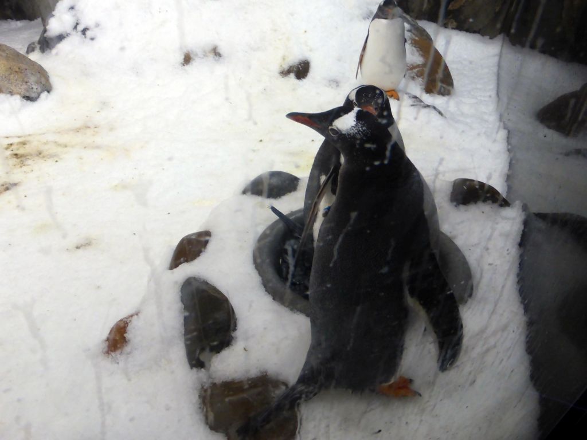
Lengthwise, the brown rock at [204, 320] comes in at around twenty centimetres.
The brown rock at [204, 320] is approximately twelve centimetres in width.
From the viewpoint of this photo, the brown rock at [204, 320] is one hundred fifty centimetres away.
